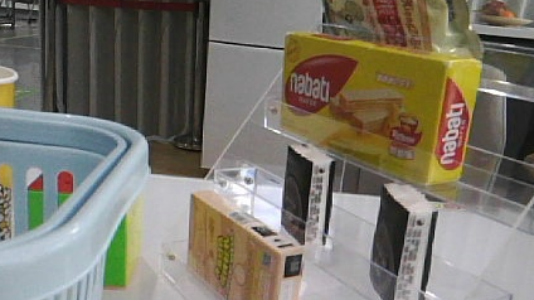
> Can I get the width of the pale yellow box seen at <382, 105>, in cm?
9.3cm
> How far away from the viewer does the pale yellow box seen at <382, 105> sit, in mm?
483mm
